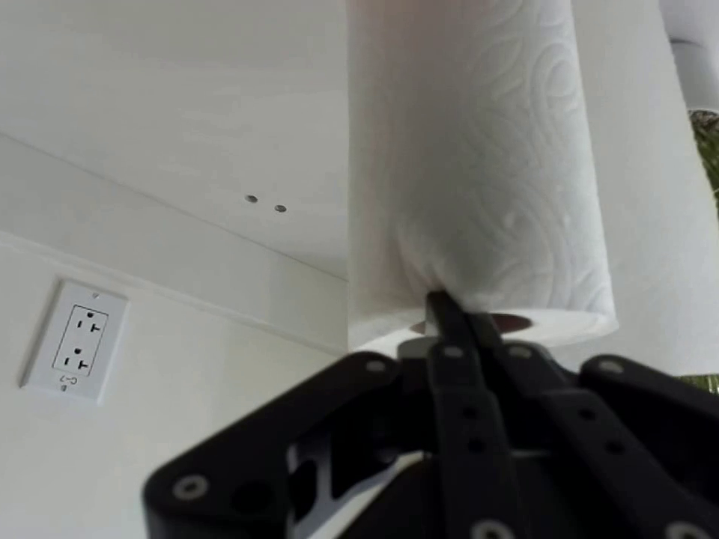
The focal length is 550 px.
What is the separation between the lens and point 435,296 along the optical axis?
0.16 meters

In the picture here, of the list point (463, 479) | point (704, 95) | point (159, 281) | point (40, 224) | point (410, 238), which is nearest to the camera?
point (463, 479)

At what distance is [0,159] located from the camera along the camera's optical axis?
21.02 inches

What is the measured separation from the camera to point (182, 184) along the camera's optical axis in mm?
598

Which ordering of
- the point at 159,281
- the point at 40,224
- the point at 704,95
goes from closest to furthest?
the point at 704,95 < the point at 40,224 < the point at 159,281

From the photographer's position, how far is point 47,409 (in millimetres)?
504

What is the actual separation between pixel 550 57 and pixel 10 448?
527 millimetres

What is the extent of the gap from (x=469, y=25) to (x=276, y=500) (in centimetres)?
14.4

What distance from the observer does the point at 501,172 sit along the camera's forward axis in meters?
0.16

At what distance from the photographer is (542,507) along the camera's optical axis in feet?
0.28

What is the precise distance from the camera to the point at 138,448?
543 mm

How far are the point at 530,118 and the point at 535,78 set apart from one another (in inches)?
0.51

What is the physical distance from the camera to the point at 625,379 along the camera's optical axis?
0.377 ft

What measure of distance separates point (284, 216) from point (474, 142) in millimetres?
497

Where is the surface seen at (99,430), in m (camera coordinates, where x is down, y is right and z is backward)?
(0.155, -0.250, -0.526)

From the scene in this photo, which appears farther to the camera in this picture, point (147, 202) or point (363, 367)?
point (147, 202)

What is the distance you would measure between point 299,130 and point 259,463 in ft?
1.48

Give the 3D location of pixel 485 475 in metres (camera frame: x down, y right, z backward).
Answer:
(0.030, 0.018, -0.080)

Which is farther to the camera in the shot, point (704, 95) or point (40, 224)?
point (40, 224)

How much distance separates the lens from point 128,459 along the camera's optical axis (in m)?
0.54

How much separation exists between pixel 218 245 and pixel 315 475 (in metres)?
0.58

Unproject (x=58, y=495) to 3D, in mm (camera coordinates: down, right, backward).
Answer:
(204, -271, -489)
